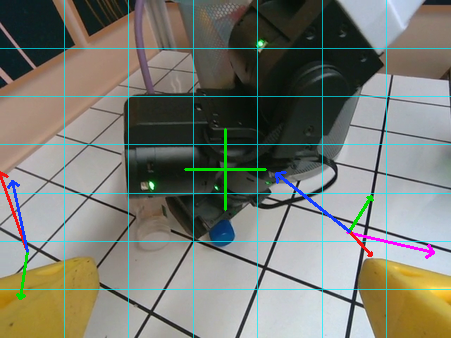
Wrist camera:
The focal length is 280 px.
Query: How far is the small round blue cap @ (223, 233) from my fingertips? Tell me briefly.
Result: Estimated at 0.241 meters.
